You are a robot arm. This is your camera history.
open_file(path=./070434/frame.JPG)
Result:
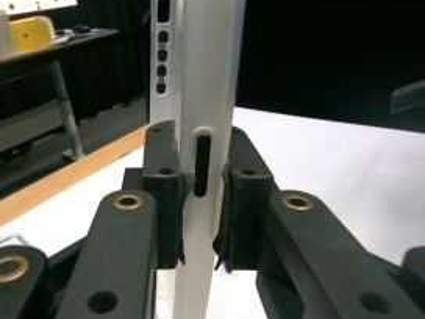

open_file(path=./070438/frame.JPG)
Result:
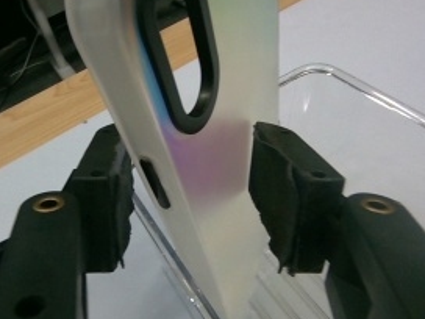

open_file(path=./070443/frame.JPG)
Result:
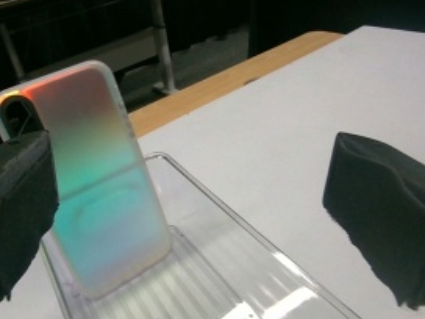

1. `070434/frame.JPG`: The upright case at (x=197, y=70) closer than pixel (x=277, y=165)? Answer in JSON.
{"result": true}
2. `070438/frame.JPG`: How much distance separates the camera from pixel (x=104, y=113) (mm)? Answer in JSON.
{"result_mm": 260}
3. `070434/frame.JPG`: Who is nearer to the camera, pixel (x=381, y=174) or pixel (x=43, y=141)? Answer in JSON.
{"result": "pixel (x=381, y=174)"}
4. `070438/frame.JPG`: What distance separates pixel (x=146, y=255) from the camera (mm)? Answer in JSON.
{"result_mm": 178}
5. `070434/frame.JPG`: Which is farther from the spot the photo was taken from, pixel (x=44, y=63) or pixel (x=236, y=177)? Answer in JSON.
{"result": "pixel (x=44, y=63)"}
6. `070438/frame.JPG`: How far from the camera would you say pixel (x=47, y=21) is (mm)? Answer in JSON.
{"result_mm": 1478}
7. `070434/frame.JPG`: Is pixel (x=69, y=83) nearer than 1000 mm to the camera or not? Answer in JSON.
{"result": false}
